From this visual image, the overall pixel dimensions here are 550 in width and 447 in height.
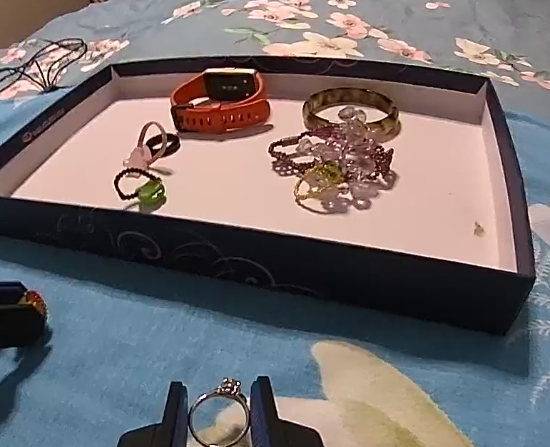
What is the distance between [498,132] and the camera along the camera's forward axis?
22.2cm

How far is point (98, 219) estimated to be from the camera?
181 mm

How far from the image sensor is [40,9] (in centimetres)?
222.8

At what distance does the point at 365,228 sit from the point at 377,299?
0.05m

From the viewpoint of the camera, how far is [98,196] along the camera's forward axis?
0.24 m

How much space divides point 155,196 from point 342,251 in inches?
4.61

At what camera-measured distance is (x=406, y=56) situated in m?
0.60

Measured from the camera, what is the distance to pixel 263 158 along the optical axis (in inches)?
9.87

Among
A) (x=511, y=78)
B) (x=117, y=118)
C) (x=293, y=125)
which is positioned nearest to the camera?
(x=293, y=125)

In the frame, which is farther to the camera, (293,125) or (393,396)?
(293,125)

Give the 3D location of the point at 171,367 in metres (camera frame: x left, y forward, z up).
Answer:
(0.037, 0.150, -0.052)

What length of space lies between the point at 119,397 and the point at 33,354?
48 millimetres

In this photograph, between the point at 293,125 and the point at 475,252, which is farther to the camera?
the point at 293,125

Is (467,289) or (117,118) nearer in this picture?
(467,289)

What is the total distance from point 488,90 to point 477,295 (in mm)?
178

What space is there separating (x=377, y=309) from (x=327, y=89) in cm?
18.4

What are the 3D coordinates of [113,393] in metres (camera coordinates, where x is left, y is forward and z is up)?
(0.058, 0.141, -0.061)

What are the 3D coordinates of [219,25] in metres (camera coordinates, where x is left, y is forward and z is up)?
(0.076, 0.628, 0.310)

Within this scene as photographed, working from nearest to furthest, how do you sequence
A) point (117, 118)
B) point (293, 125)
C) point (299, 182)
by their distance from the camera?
1. point (299, 182)
2. point (293, 125)
3. point (117, 118)

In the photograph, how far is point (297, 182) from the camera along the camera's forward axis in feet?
0.75

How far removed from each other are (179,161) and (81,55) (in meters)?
0.83

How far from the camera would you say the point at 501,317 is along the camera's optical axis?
143 mm

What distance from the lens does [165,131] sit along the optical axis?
27.9 cm
